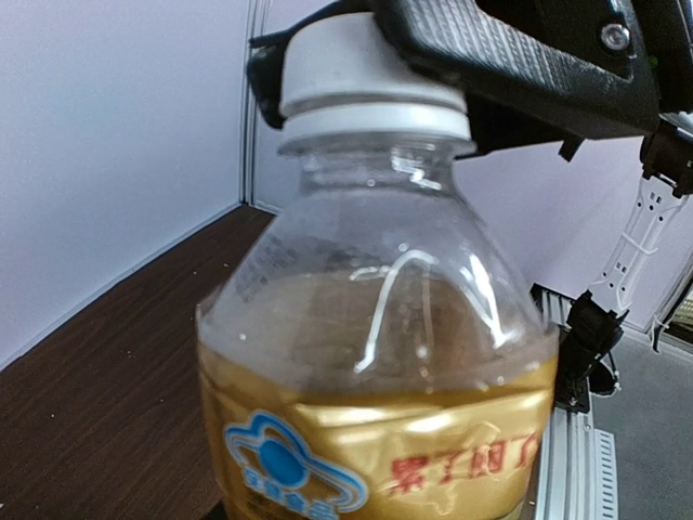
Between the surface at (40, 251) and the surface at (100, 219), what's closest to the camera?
The surface at (40, 251) is closest.
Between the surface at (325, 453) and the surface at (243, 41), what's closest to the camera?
The surface at (325, 453) is closest.
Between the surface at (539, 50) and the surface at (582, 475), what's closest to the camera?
The surface at (539, 50) is closest.
